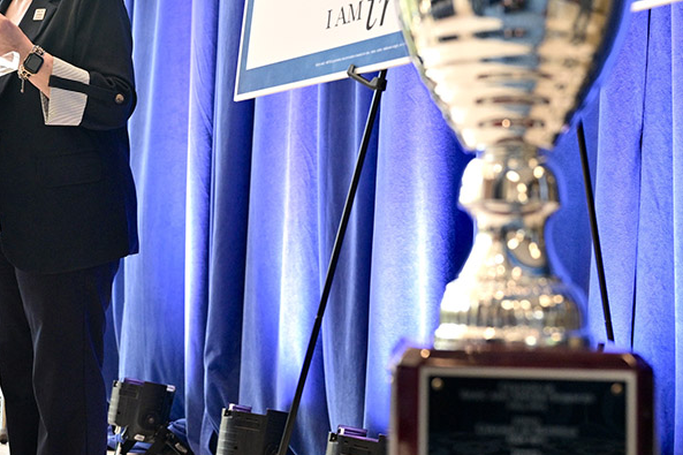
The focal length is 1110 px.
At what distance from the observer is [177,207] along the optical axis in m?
3.70

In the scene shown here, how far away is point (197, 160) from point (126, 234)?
5.08 feet

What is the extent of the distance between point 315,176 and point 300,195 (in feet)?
0.21

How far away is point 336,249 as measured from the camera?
177cm

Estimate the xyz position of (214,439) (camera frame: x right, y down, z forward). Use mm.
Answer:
(-366, 609, 3211)

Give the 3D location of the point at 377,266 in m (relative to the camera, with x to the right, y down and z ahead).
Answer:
(0.08, 0.09, 2.61)

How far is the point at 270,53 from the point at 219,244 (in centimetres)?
115

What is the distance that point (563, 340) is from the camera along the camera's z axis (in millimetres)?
545

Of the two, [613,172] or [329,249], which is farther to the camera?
[329,249]

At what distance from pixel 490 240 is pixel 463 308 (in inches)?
1.6

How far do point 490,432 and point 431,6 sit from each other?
21 cm

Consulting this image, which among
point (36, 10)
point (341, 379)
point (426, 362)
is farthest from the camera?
point (341, 379)

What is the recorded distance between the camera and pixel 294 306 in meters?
2.91

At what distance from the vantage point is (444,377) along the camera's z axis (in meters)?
0.52

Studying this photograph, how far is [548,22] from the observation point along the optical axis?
0.55 m

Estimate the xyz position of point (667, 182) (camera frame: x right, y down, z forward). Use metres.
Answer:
(0.56, -0.08, 1.95)

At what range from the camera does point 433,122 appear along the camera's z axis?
8.07 ft

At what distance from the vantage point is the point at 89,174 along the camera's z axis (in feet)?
6.10

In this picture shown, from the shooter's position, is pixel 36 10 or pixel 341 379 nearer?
pixel 36 10

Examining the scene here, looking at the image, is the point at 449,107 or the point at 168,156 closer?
the point at 449,107

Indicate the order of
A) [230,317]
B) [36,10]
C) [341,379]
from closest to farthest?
[36,10] → [341,379] → [230,317]

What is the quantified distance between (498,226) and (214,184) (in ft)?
9.17

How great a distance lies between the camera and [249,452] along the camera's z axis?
2.76 metres
